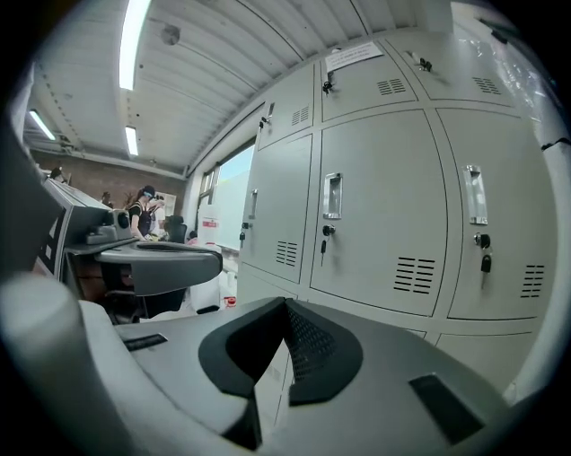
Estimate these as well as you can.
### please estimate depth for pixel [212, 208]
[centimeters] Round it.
Approximately 145cm.

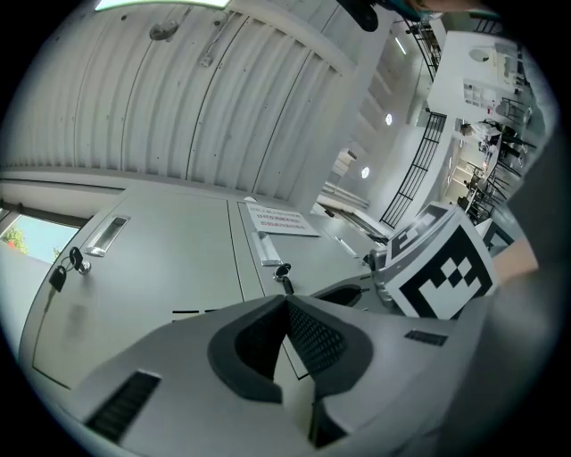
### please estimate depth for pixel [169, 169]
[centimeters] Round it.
Approximately 100cm.

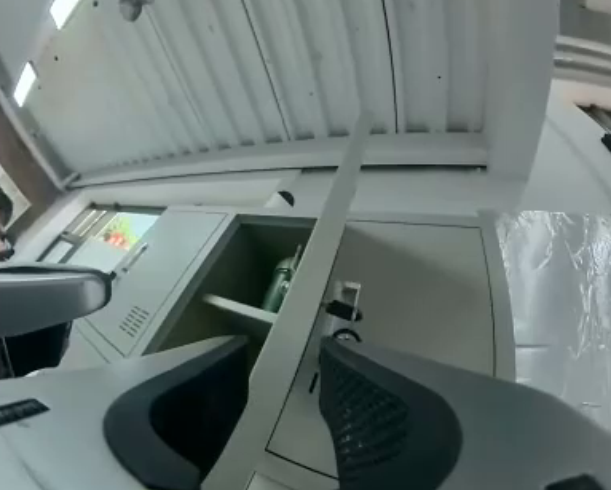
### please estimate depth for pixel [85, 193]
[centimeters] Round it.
Approximately 280cm.

